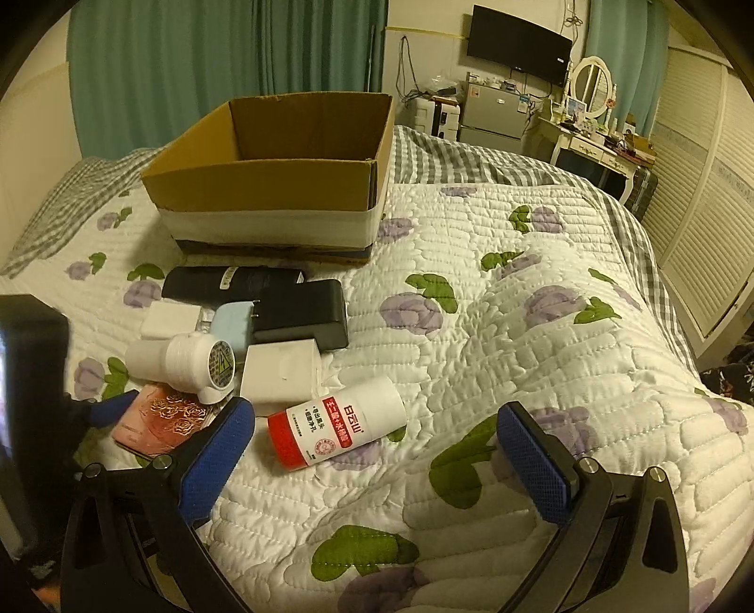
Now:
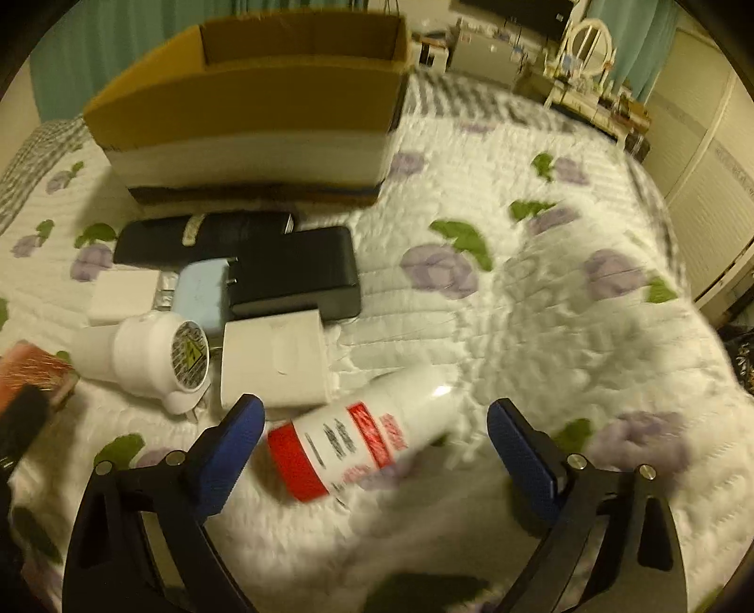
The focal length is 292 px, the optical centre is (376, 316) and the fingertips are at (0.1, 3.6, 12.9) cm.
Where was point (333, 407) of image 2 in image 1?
[314, 401]
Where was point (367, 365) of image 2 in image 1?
[350, 382]
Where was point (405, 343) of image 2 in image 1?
[378, 366]
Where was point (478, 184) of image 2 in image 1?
[456, 241]
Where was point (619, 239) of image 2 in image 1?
[572, 276]
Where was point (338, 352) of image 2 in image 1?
[329, 372]
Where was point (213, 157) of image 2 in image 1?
[244, 225]
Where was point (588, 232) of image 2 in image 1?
[540, 273]
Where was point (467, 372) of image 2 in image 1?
[424, 388]
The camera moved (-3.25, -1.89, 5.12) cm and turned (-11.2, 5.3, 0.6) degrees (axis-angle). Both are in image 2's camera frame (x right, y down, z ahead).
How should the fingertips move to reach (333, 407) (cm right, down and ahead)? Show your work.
Same point in image 1: (314, 401)
Lens distortion: small
Corrected for the turn = (314, 401) rotated by (11.2, -5.3, -0.6) degrees = (289, 344)
Shift in y = 344 - 407 = -63 px
Pixels from centre = 344 - 316 = 28 px
Depth = (focal length · move down - pixels from centre · move ahead) / shift = (292 · (-1.89) - 28 · 5.12) / (-63) = (-551.88 - 143.36) / (-63) = -695.24 / (-63) = 11.0 cm
Right of the camera ≈ -1.7 cm
Down from the camera ≈ 3.6 cm
Offset = (right, down, depth) - fingertips = (-1.7, 3.6, 11.0) - (0.1, 3.6, 12.9) = (-1.8, 0.0, -1.9) cm
Would the fingertips close on that exact spot? yes
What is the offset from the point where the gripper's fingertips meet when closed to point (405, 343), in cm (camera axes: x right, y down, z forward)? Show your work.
Same point in image 1: (378, 366)
Lens distortion: small
Corrected for the turn = (378, 366) rotated by (11.2, -5.3, -0.6) degrees = (351, 309)
Shift in x = 351 - 405 = -54 px
Pixels from centre = 351 - 376 = -25 px
Depth = (focal length · move right - pixels from centre · move ahead) / shift = (292 · (-3.25) - (-25) · 5.12) / (-54) = (-949 - (-128)) / (-54) = -821 / (-54) = 15.2 cm
Right of the camera = (x - centre x) · depth / focal length = (405 - 376) · 15.2 / 292 = 1.5 cm
Down from the camera = (y - centre y) · depth / focal length = (343 - 316) · 15.2 / 292 = 1.4 cm
Offset = (right, down, depth) - fingertips = (1.5, 1.4, 15.2) - (0.1, 3.6, 12.9) = (1.4, -2.2, 2.3) cm
Would the fingertips close on that exact spot? no
